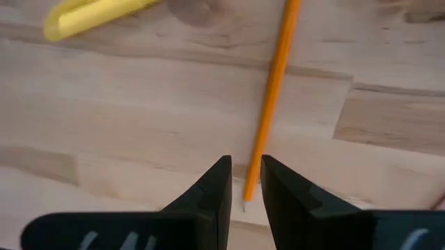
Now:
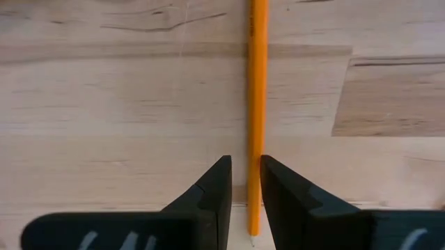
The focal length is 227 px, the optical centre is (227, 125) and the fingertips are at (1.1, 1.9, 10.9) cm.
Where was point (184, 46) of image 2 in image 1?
[236, 59]
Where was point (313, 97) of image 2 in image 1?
[320, 107]
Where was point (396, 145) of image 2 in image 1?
[383, 154]
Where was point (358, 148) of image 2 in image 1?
[352, 151]
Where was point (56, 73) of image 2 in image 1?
[148, 66]
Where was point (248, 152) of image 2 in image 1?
[255, 142]
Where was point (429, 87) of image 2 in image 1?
[408, 112]
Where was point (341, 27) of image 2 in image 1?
[346, 60]
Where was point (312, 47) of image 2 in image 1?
[322, 71]
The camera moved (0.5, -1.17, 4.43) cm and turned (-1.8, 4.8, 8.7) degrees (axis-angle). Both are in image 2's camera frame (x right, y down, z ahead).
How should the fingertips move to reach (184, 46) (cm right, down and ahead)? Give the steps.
In image 1: (236, 59)
Lens distortion: small
Without the rotation = (236, 59) rotated by (1.8, -4.8, -8.7) degrees = (206, 52)
Disparity in x = 206 - 184 = 22 px
Pixels from centre = 206 - 227 = -21 px
Depth = (focal length * move right - pixels from centre * move ahead) / disparity = (227 * 0.5 - (-21) * 4.43) / 22 = (113.5 - (-93.03)) / 22 = 206.53 / 22 = 9.4 cm
Right of the camera = (x - centre x) * depth / focal length = (184 - 227) * 9.4 / 227 = -1.8 cm
Down from the camera = (y - centre y) * depth / focal length = (46 - 125) * 9.4 / 227 = -3.3 cm
Offset = (right, down, depth) - fingertips = (-1.8, -3.3, 9.4) - (1.1, 1.9, 10.9) = (-2.9, -5.2, -1.5) cm
Between the fingers? no
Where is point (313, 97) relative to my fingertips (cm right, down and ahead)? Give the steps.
In image 1: (320, 107)
Lens distortion: small
Without the rotation = (320, 107) rotated by (1.8, -4.8, -8.7) degrees = (295, 88)
Disparity in x = 295 - 313 = -18 px
Pixels from centre = 295 - 227 = 68 px
Depth = (focal length * move right - pixels from centre * move ahead) / disparity = (227 * 0.5 - 68 * 4.43) / (-18) = (113.5 - 301.24) / (-18) = -187.74 / (-18) = 10.4 cm
Right of the camera = (x - centre x) * depth / focal length = (313 - 227) * 10.4 / 227 = 3.9 cm
Down from the camera = (y - centre y) * depth / focal length = (97 - 125) * 10.4 / 227 = -1.3 cm
Offset = (right, down, depth) - fingertips = (3.9, -1.3, 10.4) - (1.1, 1.9, 10.9) = (2.8, -3.2, -0.5) cm
Between the fingers? no
